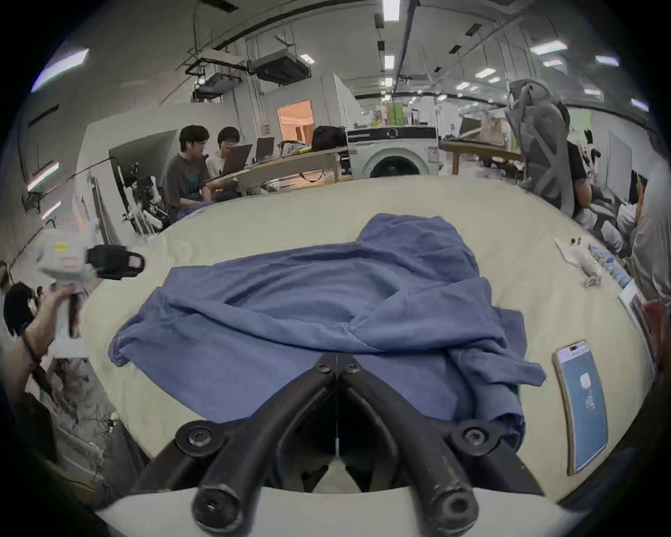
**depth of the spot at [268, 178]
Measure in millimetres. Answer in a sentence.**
From the viewpoint of this photo, the spot at [268, 178] is 1282 mm away.

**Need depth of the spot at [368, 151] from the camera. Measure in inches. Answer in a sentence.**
Looking through the camera, the spot at [368, 151] is about 44.0 in away.

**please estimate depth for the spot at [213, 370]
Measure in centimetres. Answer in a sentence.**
From where the picture was taken, the spot at [213, 370] is about 17.2 cm away.

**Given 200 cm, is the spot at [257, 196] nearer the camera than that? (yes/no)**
yes

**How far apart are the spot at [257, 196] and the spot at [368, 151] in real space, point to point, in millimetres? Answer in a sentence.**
The straight-line distance between the spot at [257, 196] and the spot at [368, 151] is 743 mm.

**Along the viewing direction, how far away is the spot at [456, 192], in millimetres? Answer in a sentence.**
From the viewpoint of this photo, the spot at [456, 192] is 586 mm away.

